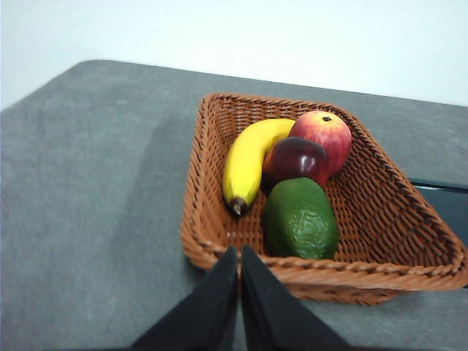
Looking down from my wrist, is the brown wicker basket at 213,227 off to my left?
A: Yes
B: No
A
In the approach direction, what's the distance between the fingertips and the brown wicker basket?
A: 3 centimeters
B: 12 centimeters
C: 7 centimeters
D: 4 centimeters
B
Looking down from my wrist, is the avocado off to my left?
A: No
B: Yes
A
Is the gripper going to be short of the avocado even after moving 30 centimeters in the direction it points?
A: No
B: Yes
A
Please find the distance between the banana and the gripper's fingertips.
A: 10 centimeters
B: 21 centimeters
B
which way to nudge the arm for the orange-red fruit at 322,132, left or right
A: left
B: right
B
Is the closest approach of the TCP's axis to the dark maroon fruit at 295,159 within 2.3 centimeters?
A: Yes
B: No
B
How far must the end effector move forward until its tips are level with the dark maroon fruit at 295,159?
A: 9 centimeters
B: 19 centimeters
B
